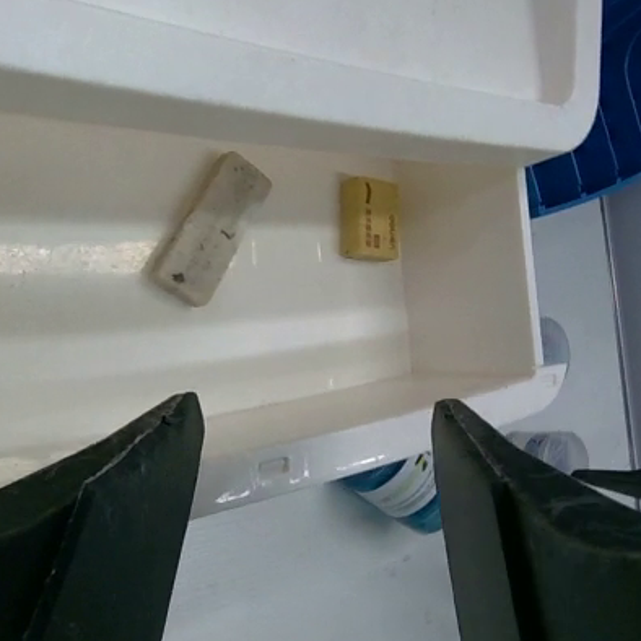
**How wide does the hand have to open to take the small yellow block at (370, 215)? (in cm)**
Roughly 2.5 cm

**What is the true 3D distance from the small yellow block at (370, 215) to the pale flat block at (209, 249)? (in cm)**
Roughly 7.2 cm

